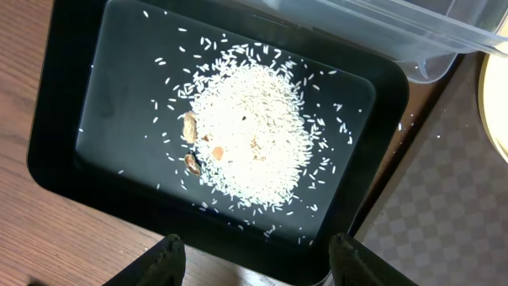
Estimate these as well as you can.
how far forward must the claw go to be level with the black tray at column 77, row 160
Around 167 millimetres to go.
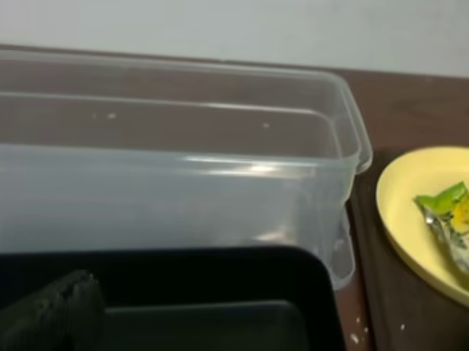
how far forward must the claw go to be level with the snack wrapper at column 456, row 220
Around 203 millimetres to go.
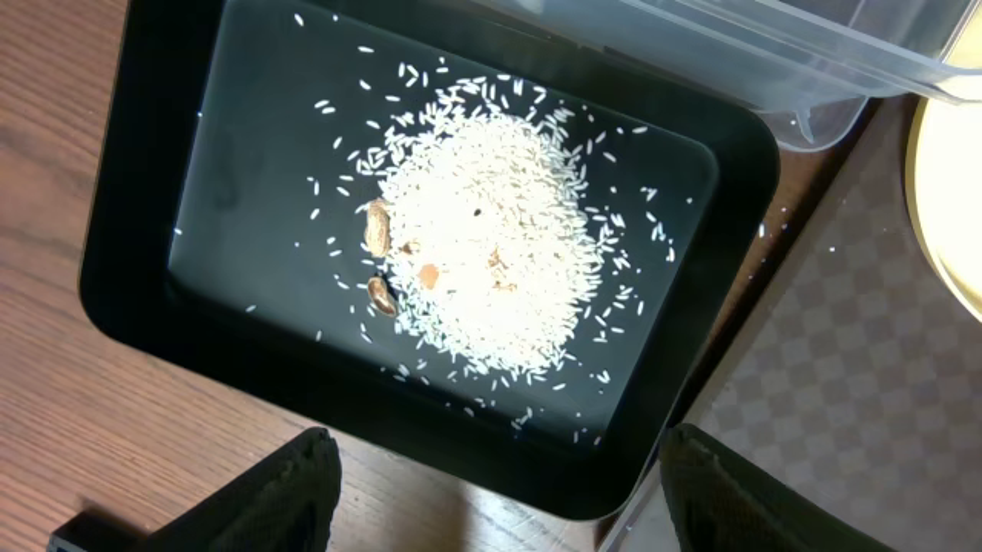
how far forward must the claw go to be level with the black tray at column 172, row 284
Around 168 millimetres to go.
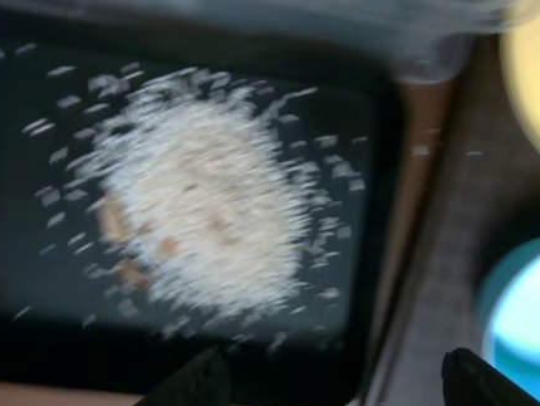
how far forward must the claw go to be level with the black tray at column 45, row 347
Around 118 millimetres to go.
